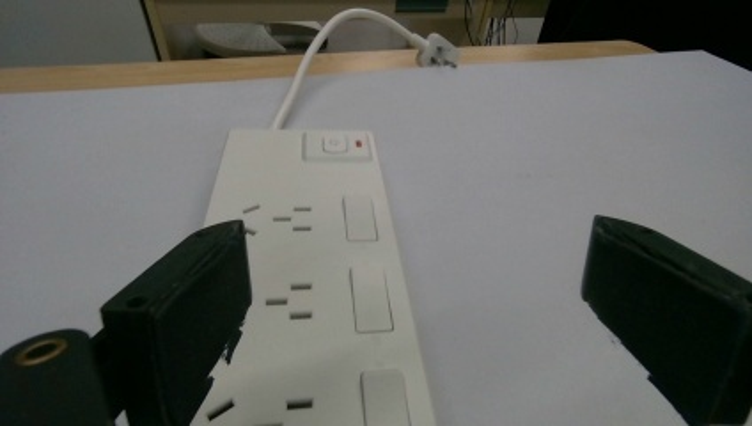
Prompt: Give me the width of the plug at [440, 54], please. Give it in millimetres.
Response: About 41 millimetres across.

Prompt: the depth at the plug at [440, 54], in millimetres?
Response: Somewhere near 389 millimetres.

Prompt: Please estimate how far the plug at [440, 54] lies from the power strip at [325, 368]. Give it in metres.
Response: They're about 0.346 metres apart.

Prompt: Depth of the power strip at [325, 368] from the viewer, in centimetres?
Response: The power strip at [325, 368] sits about 12.9 centimetres away.

